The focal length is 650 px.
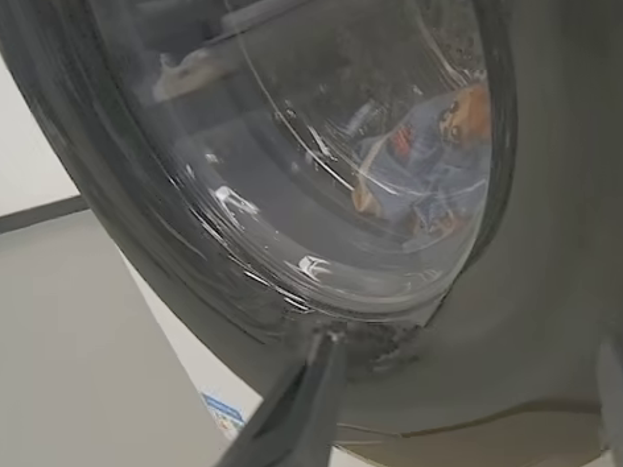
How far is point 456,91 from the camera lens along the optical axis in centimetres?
36.4

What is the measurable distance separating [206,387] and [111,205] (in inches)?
7.90

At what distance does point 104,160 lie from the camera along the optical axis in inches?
17.81

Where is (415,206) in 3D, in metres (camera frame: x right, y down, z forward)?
(0.062, -0.017, 0.387)

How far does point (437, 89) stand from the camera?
374mm

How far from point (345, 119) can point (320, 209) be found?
6.3 centimetres

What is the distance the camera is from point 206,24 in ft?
1.428

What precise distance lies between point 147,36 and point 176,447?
0.533m

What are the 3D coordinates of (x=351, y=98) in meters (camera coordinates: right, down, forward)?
(0.027, -0.088, 0.423)

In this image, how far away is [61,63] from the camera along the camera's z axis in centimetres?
43.5

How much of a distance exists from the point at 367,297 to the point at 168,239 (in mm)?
148

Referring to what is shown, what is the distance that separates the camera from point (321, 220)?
0.440m

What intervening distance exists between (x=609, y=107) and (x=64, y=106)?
14.77 inches

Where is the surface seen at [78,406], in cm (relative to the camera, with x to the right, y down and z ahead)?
(-30.7, 23.5, 94.6)

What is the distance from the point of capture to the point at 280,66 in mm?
443

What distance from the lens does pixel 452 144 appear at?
367 mm

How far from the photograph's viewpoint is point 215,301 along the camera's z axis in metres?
0.431
